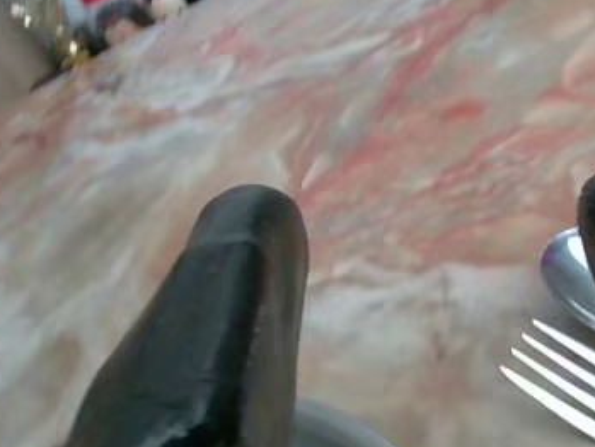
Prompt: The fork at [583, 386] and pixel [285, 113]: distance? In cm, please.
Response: About 29.1cm

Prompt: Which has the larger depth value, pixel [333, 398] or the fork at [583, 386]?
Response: Pixel [333, 398]

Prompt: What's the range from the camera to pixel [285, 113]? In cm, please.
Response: About 43.5cm

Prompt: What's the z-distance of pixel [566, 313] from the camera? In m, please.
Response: About 0.204m

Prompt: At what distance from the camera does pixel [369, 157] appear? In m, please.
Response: About 0.342m

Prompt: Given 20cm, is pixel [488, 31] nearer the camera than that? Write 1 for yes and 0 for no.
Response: 0

